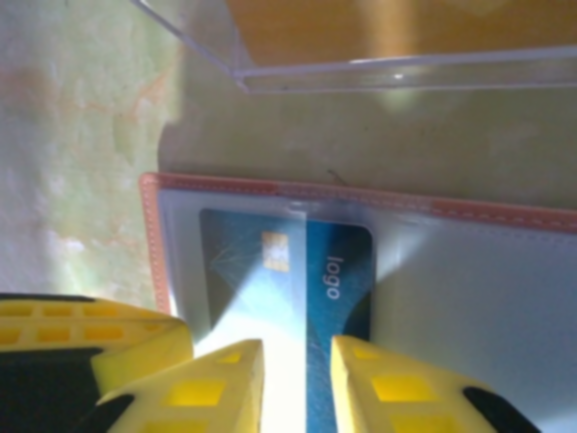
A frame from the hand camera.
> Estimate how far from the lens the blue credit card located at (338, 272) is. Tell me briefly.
The depth is 3.7in.
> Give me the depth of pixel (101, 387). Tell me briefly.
That's 3.4in.
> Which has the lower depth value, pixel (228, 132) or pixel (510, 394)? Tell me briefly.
pixel (510, 394)
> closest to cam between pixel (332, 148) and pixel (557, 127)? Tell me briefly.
Pixel (557, 127) is closer.
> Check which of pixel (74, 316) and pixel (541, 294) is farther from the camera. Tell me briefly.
Pixel (74, 316), by depth.
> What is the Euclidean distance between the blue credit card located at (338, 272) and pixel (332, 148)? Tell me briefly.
Roughly 1.3in.
